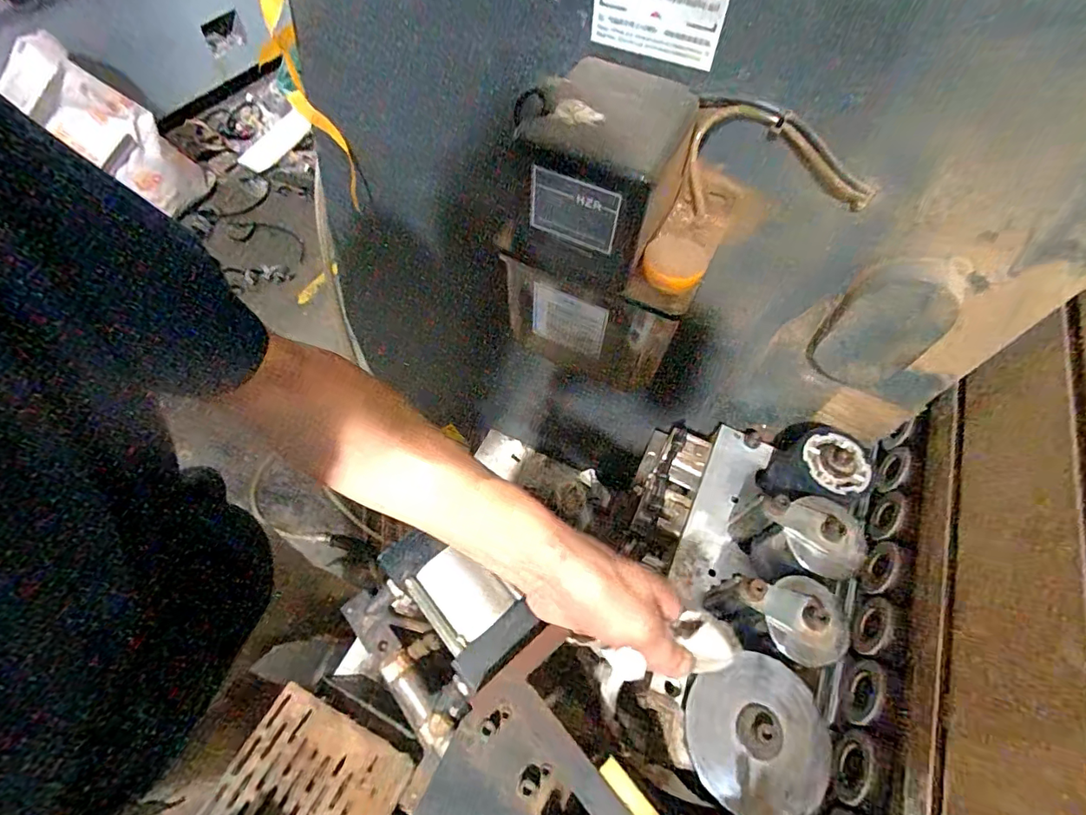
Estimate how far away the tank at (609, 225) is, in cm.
35.4
